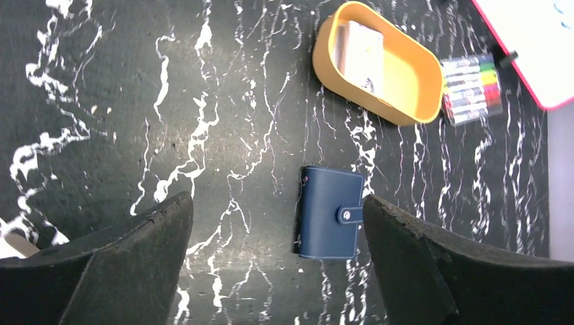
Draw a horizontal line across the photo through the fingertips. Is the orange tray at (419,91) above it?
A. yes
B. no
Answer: A
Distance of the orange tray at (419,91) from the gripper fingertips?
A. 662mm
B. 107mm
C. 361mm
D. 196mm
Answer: C
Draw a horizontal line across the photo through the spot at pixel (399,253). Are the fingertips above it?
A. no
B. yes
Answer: B
